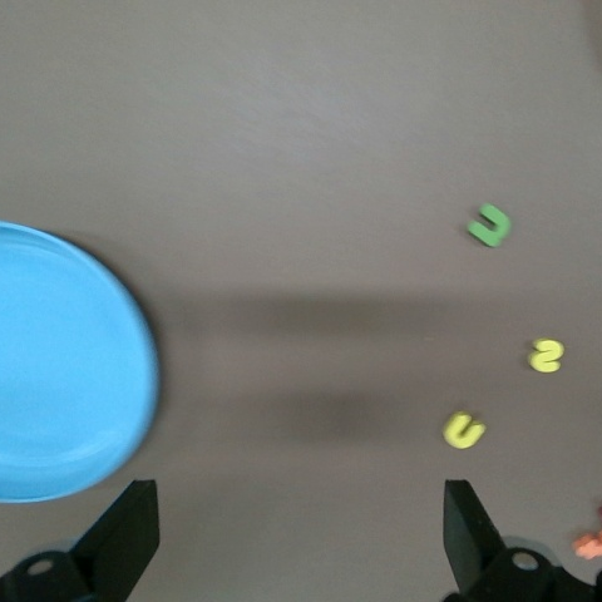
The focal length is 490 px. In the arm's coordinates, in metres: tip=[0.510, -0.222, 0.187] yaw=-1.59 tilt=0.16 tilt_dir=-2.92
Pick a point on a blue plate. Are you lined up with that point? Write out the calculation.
Blue plate: at (43, 369)
Spot straight below the gripper: (307, 329)
Error right in the image ≈ -0.188 m
Error up in the image ≈ -0.022 m
Image right, in the arm's axes = (cos(yaw), sin(yaw)) = (cos(-1.59), sin(-1.59)) = (-0.019, -1.000)
Image up, in the arm's axes = (-sin(yaw), cos(yaw)) = (1.000, -0.019)
Move = error right × image right + error up × image up = -0.188 × (-0.019, -1.000) + (-0.022) × (1.000, -0.019) = (-0.018, 0.188) m
Goal = tip + move = (0.510, -0.222) + (-0.018, 0.188) = (0.492, -0.034) m
Distance to move = √((-0.018)² + 0.188²) = 0.189 m
Lined up (within 0.02 m)? 0.189 ≥ 0.02, so no
